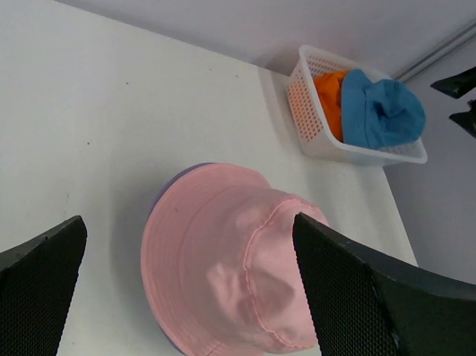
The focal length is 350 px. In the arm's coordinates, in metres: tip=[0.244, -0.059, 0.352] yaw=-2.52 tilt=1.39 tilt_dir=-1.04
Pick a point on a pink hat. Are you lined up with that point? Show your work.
Pink hat: pixel (221, 275)
Spot straight below the gripper: (64, 313)
Gap right in the image ≈ 0.104 m
Gap up in the image ≈ 0.016 m
Image right, in the arm's axes = (cos(yaw), sin(yaw)) = (cos(-2.52), sin(-2.52)) = (-0.813, -0.582)
Image up, in the arm's axes = (-sin(yaw), cos(yaw)) = (0.582, -0.813)
Move = gap right · image right + gap up · image up = 0.104 · (-0.813, -0.582) + 0.016 · (0.582, -0.813) = (-0.075, -0.074) m
Target = tip + move = (0.244, -0.059) + (-0.075, -0.074) = (0.169, -0.133) m
Distance to move = √((-0.075)² + (-0.074)²) = 0.105 m
Lined up (within 0.02 m)? 0.105 ≥ 0.02, so no
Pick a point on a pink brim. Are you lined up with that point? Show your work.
Pink brim: pixel (174, 212)
Spot straight below the gripper: (64, 313)
Gap right in the image ≈ 0.079 m
Gap up in the image ≈ 0.093 m
Image right, in the arm's axes = (cos(yaw), sin(yaw)) = (cos(-2.52), sin(-2.52)) = (-0.813, -0.582)
Image up, in the arm's axes = (-sin(yaw), cos(yaw)) = (0.582, -0.813)
Move = gap right · image right + gap up · image up = 0.079 · (-0.813, -0.582) + 0.093 · (0.582, -0.813) = (-0.010, -0.122) m
Target = tip + move = (0.244, -0.059) + (-0.010, -0.122) = (0.234, -0.181) m
Distance to move = √((-0.010)² + (-0.122)²) = 0.122 m
Lined up (within 0.02 m)? 0.122 ≥ 0.02, so no
